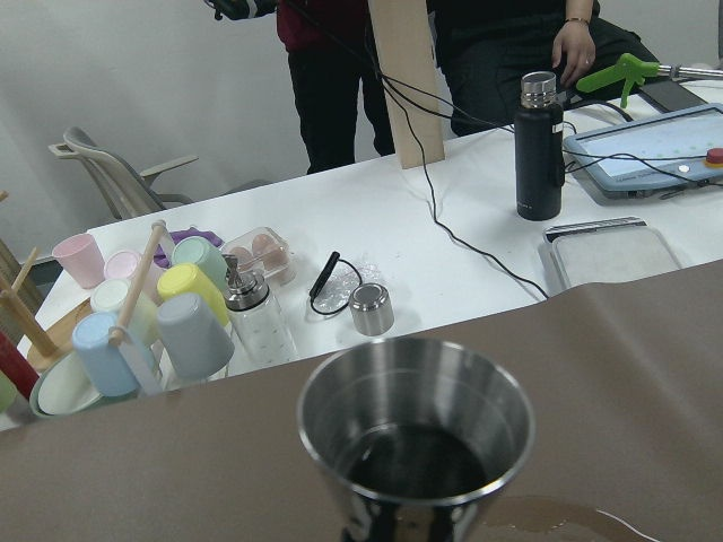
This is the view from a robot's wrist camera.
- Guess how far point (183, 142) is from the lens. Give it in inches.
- It's roughly 91.4 in from the lens.
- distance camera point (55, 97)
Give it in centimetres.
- Close to 212.9 cm.
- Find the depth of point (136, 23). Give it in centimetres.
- It's 202.3 cm away.
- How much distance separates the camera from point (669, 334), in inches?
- 19.5 in from the camera.
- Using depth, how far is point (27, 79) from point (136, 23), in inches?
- About 19.5 in apart.
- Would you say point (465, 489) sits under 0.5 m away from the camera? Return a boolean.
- True
